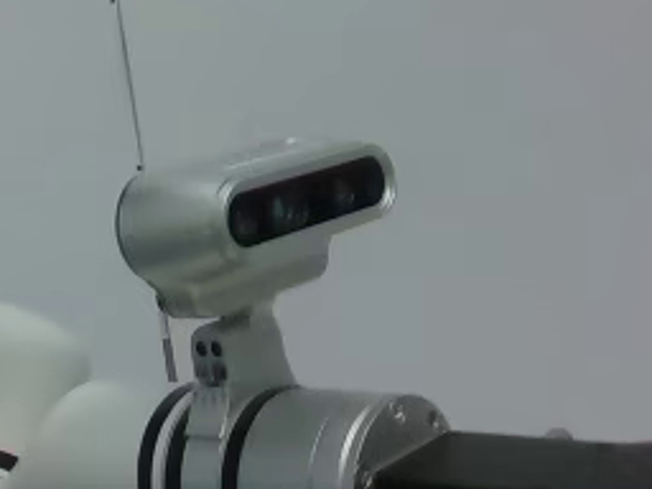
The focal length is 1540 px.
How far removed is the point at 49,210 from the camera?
2.701ft

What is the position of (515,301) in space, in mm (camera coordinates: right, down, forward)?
(106, 32, 881)

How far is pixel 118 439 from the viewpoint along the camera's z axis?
1.725ft

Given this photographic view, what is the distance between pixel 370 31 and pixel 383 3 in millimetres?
18

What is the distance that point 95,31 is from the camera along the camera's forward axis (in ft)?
2.725

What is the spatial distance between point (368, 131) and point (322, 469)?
1.358ft

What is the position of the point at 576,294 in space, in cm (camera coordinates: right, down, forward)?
(14.1, 2.7, 88.9)

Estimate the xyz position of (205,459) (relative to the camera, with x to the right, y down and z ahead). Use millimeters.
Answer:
(-39, 69, 499)

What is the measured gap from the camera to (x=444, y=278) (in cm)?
87.2

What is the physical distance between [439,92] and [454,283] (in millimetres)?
108

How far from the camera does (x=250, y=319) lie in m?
0.515

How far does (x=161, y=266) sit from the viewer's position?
49.9cm

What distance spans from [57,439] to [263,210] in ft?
0.387

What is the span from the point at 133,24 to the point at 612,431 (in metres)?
0.352

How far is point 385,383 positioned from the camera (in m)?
0.863

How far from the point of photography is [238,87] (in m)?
0.847

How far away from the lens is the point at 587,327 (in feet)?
2.919
